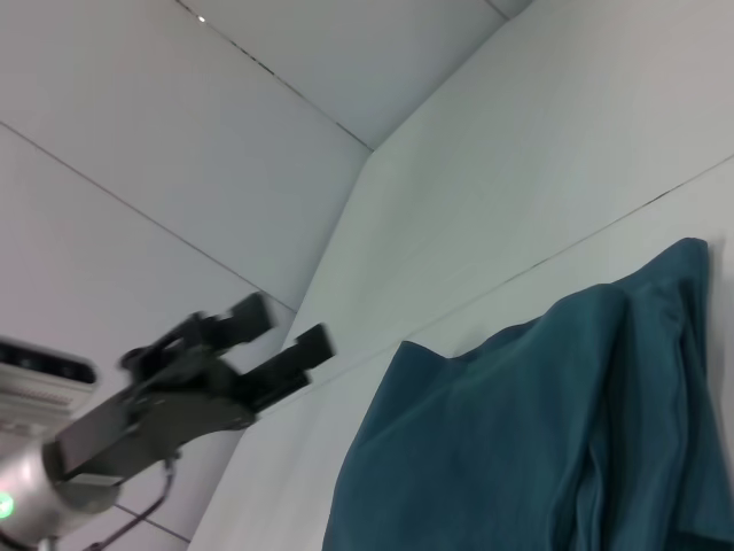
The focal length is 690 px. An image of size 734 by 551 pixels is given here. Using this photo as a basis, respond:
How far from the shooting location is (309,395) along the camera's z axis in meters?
0.846

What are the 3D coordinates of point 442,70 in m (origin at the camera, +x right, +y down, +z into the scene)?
(0.113, -0.344, 1.152)

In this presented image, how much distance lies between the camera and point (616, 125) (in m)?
0.579

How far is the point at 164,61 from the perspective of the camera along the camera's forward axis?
1.168 meters

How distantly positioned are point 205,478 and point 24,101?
60.8 centimetres

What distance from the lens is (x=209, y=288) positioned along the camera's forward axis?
1.085 m

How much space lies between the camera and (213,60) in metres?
1.219

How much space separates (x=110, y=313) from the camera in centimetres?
99.5

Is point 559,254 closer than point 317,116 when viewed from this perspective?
Yes

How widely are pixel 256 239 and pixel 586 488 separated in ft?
2.868

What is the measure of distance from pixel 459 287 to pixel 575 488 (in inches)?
12.49

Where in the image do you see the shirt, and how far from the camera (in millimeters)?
[528,448], 402 millimeters

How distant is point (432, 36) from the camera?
1.106 metres

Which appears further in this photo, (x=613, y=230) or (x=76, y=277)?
(x=76, y=277)

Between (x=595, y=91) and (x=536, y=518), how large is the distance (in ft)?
1.409

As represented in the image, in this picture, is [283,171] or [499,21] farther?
[283,171]

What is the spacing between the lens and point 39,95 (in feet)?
3.424

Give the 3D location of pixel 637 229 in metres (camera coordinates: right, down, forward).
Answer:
(0.176, -0.033, 0.469)
